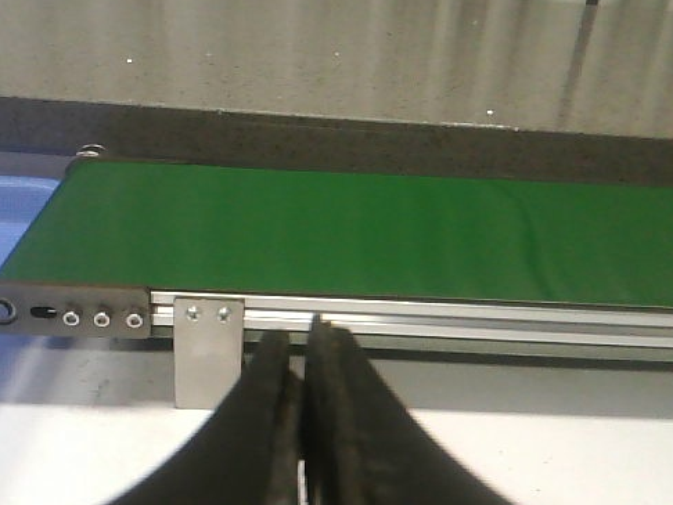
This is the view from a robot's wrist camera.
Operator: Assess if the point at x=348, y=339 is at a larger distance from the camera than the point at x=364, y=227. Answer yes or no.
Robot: no
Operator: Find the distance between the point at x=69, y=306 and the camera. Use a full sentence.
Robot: As far as I can tell, the point at x=69, y=306 is 0.313 meters from the camera.
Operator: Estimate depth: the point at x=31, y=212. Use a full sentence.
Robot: The point at x=31, y=212 appears at a camera distance of 0.493 meters.
